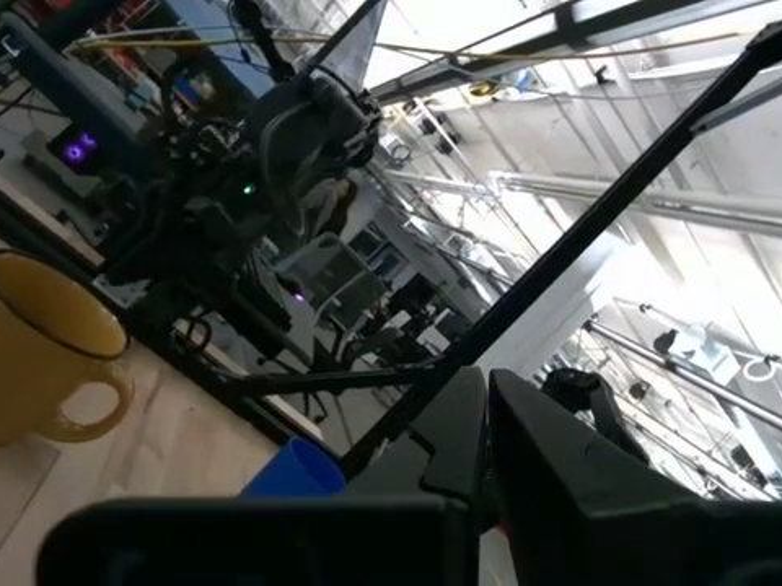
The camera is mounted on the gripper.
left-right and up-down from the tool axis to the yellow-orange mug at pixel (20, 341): 25.5 cm left, 7.2 cm down
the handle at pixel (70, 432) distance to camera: 34.6 cm
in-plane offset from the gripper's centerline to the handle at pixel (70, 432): 25.5 cm left, 14.6 cm down
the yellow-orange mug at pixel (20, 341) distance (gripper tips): 32.0 cm
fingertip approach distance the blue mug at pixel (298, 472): 31.8 cm
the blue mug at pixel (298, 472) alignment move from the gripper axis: 14.5 cm left, 27.2 cm down
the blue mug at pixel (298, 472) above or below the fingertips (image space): below
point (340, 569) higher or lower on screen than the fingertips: lower
